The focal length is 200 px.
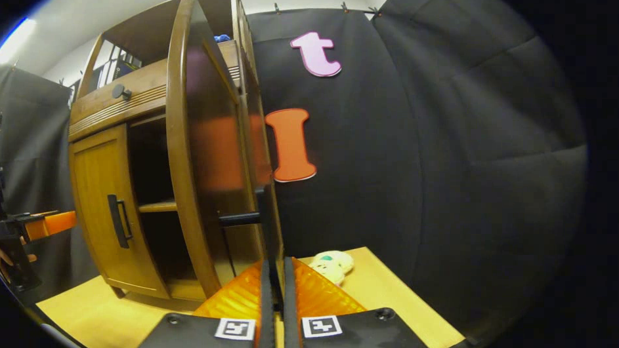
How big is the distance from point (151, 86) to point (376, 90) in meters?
0.767

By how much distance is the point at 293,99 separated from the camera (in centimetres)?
71.1

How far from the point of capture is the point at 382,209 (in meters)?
0.758

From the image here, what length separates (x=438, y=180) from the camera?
71.0cm

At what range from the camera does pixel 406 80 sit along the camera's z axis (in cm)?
69.1

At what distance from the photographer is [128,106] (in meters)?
0.231

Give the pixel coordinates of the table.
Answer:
[113,323]

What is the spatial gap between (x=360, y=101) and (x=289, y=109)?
11.26 inches

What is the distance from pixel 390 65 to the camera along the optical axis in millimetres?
690

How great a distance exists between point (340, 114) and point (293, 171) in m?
0.308

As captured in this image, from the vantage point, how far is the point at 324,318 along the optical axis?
0.199 ft

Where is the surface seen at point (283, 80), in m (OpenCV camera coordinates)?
(-0.082, -0.418, 0.697)

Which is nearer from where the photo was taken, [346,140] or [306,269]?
[306,269]

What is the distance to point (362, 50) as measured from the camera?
27.16 inches

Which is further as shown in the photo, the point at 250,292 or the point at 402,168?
the point at 402,168

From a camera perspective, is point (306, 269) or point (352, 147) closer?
point (306, 269)

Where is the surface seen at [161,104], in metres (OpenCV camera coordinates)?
(-0.244, -0.143, 0.247)

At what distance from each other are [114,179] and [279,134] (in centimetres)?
57.1
